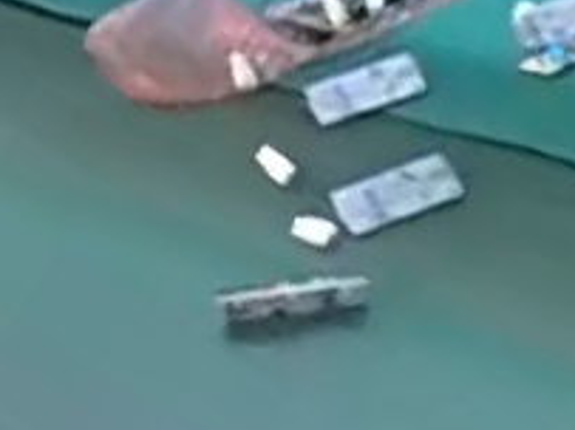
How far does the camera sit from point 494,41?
0.960m

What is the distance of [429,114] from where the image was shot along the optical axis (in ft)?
3.065

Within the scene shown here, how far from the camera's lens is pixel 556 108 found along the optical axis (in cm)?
91.9

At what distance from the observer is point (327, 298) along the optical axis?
2.397ft

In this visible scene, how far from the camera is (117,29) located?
39.54 inches

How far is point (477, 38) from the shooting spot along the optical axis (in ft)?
3.196

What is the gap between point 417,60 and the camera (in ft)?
3.113
